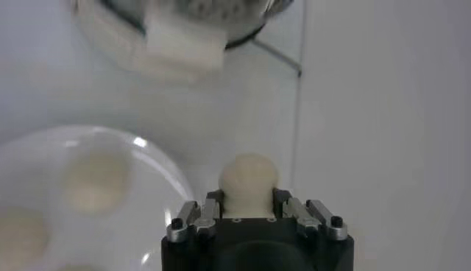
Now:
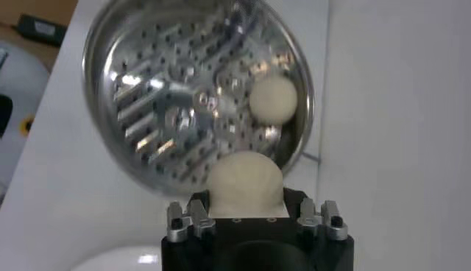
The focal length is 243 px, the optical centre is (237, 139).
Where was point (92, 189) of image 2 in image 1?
[39, 61]
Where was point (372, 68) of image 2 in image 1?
out of view
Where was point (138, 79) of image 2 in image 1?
out of view
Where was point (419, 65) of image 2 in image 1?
out of view
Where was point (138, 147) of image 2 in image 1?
out of view
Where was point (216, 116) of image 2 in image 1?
out of view
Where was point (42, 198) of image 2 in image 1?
out of view
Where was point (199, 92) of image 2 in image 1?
out of view
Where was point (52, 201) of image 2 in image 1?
out of view
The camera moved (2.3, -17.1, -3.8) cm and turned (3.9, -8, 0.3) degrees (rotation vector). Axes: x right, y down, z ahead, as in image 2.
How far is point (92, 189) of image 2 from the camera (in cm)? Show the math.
In image 1: (39, 61)
Lens distortion: small
Without the rotation = (39, 61) rotated by (-3.9, 8, -0.3) degrees = (93, 86)
Disparity in y = 86 - 189 = -103 px
Pixels from centre = 86 - 139 = -53 px
Depth = (focal length · move down - pixels from centre · move ahead) / disparity = (243 · (-17.1) - (-53) · (-3.8)) / (-103) = (-4155.3 - 201.4) / (-103) = -4356.7 / (-103) = 42.3 cm
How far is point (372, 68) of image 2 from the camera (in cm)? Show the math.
In image 1: out of view, so can't triangulate
Estimated depth ≈ 54.1 cm
